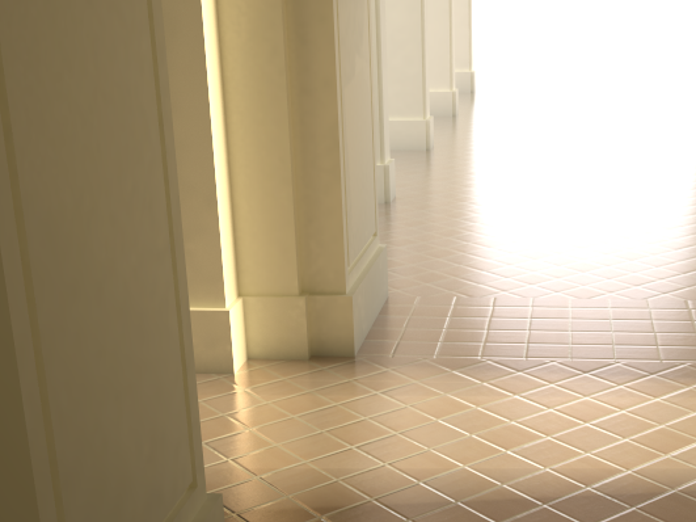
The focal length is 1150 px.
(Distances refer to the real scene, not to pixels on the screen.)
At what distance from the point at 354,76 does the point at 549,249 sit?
329 cm

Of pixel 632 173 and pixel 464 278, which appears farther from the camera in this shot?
pixel 632 173

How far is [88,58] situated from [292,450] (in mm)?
3110

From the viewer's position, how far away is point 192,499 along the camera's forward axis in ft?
14.9

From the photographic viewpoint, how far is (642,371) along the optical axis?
23.6ft

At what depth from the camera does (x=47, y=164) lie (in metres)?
3.35

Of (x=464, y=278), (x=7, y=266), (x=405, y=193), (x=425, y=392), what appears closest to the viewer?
(x=7, y=266)

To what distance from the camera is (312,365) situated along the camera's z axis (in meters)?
7.60

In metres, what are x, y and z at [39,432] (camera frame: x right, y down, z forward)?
(-0.86, 0.48, 3.27)

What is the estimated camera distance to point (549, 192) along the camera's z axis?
1316 centimetres

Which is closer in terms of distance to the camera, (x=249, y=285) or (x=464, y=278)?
(x=249, y=285)

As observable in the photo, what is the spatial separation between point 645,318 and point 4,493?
5960 millimetres

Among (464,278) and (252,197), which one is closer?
(252,197)

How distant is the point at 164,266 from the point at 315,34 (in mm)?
3390

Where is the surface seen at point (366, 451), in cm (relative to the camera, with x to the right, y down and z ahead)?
(10, 103, 617)

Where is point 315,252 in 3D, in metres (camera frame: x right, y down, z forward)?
(-0.21, -0.05, 7.66)

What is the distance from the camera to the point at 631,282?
9.27 meters

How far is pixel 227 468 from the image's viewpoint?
604cm

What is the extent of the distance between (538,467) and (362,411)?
4.22 feet

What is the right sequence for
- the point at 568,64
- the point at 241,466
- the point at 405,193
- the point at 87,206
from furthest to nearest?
the point at 568,64, the point at 405,193, the point at 241,466, the point at 87,206

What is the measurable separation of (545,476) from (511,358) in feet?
6.13

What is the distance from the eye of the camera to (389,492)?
5.66 metres

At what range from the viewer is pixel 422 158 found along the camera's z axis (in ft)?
51.8
